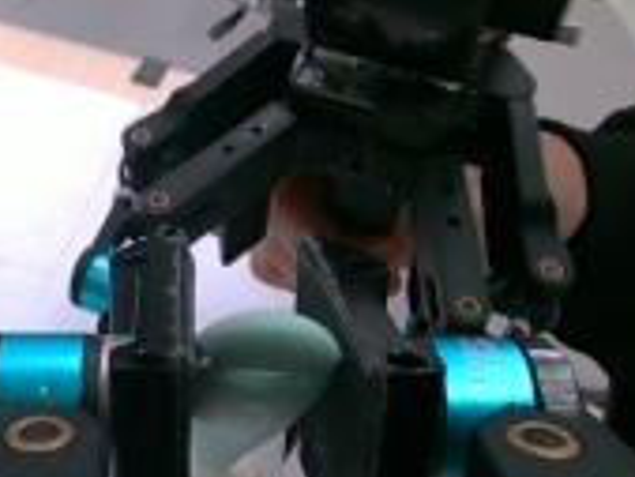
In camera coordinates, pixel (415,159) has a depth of 0.211 meters.
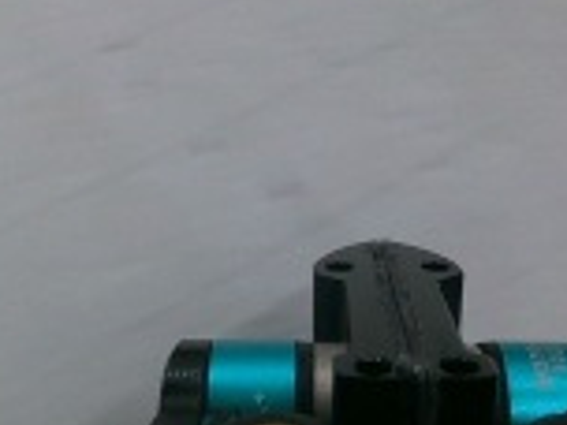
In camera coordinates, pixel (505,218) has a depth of 0.129 meters.
